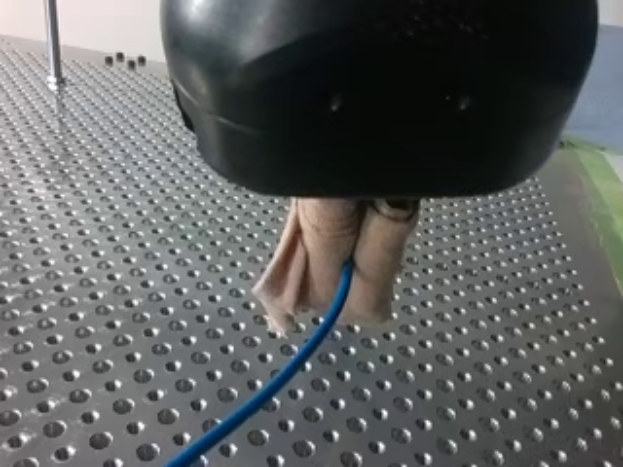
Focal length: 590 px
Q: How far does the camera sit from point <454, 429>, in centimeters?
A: 26.6cm
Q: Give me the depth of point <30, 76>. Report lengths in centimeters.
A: 65.6cm
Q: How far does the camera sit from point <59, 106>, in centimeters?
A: 58.6cm
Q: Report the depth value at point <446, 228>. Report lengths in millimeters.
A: 450mm
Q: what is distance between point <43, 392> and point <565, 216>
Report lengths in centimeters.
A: 41.9cm
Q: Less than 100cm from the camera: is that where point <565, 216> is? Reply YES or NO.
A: YES
